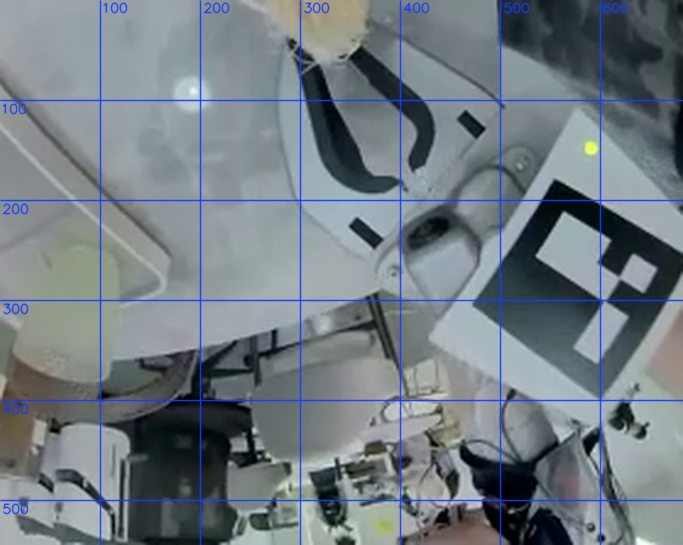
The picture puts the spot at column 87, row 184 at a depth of two hundred fifty-five millimetres.
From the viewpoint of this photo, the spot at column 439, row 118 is one hundred forty-four millimetres away.
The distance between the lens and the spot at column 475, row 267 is one hundred twenty-two millimetres.
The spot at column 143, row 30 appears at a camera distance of one hundred seventy-seven millimetres.
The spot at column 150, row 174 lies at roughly two hundred seventy millimetres from the camera.
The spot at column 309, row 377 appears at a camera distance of one thousand one hundred forty-six millimetres.
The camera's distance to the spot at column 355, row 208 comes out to one hundred sixty-one millimetres.
